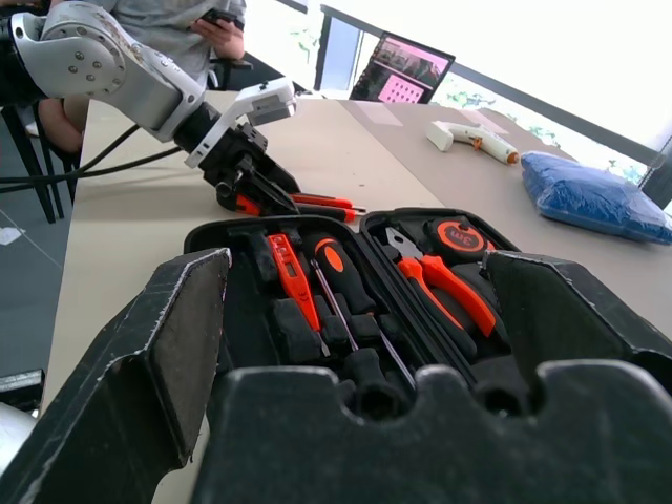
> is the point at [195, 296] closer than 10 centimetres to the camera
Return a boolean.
true
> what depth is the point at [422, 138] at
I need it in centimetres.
68 centimetres
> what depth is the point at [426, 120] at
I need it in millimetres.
767 millimetres
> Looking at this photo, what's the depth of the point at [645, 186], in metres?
0.76 metres
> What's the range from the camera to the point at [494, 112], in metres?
0.91 metres
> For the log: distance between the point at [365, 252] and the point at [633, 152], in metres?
0.70 metres
